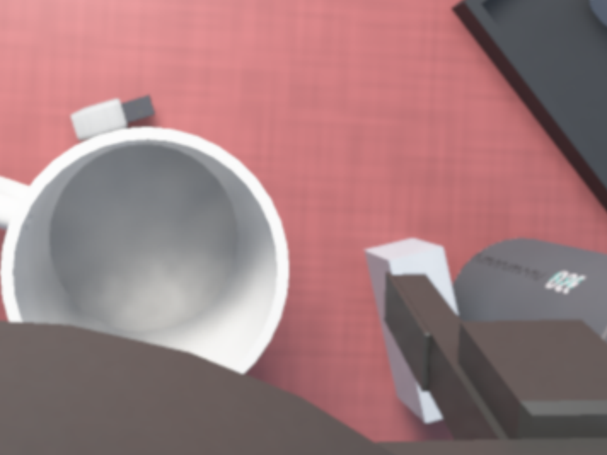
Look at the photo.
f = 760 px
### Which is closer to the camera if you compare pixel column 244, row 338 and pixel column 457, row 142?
pixel column 244, row 338

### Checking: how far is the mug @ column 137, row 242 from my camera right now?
about 299mm

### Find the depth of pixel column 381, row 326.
about 328mm

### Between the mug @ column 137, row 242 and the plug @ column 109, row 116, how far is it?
about 51mm

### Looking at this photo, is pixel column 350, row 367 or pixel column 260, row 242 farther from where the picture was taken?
pixel column 350, row 367

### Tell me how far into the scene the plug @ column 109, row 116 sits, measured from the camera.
about 285mm

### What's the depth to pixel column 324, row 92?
about 314mm

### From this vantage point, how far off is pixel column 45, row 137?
about 291mm

